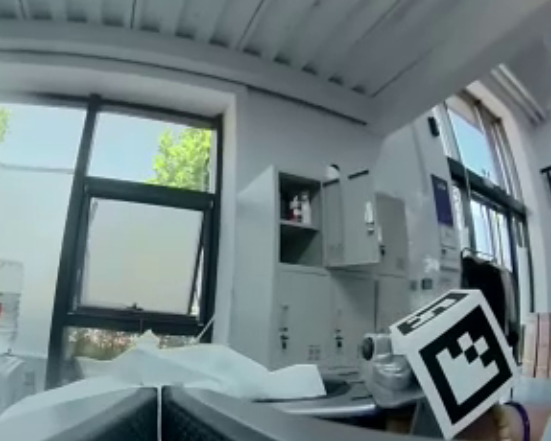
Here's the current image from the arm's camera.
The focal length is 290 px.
Measured from the camera, is the spot at (20, 244) farther than the spot at (200, 123)? Return JSON.
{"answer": false}

Measured from the camera, is the spot at (166, 223) farther than the spot at (250, 259)? Return JSON.
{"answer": true}

Give me the depth of the spot at (386, 217). Answer in m. Return JSON.
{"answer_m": 1.84}

Please tell me the depth of the spot at (73, 148) as seen from the camera. Answer in m. Return JSON.
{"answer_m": 1.73}

Give an estimate of the distance between the spot at (73, 148) and the spot at (166, 223). Answer in m. Return JSON.
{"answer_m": 0.89}

